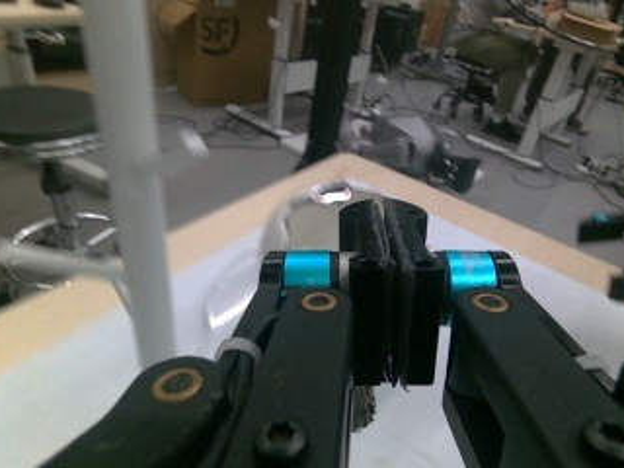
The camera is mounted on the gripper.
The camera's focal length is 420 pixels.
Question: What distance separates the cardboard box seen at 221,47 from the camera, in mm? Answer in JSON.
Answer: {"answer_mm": 2346}

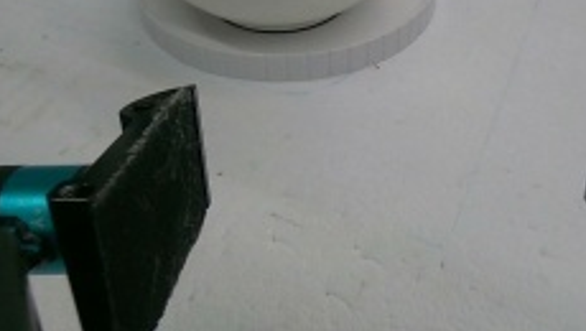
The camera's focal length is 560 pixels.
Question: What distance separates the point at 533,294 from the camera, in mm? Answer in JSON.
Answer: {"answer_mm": 181}

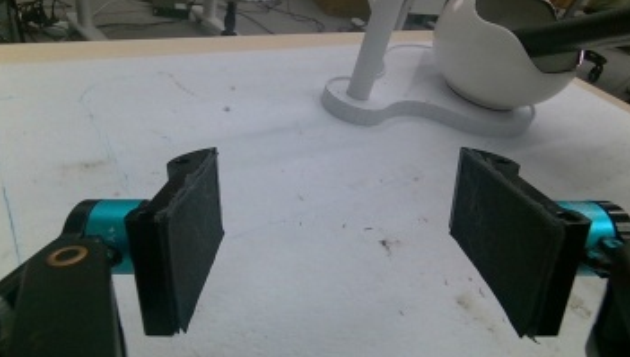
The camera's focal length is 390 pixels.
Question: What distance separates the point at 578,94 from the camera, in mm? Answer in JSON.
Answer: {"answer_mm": 536}

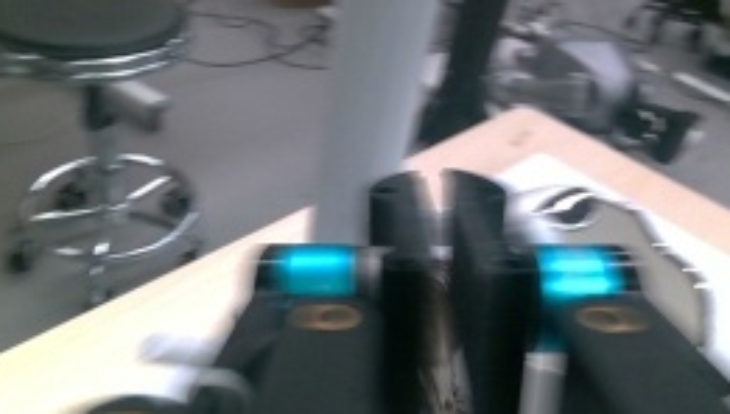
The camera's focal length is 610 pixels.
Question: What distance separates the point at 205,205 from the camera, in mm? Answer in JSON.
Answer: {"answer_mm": 1433}

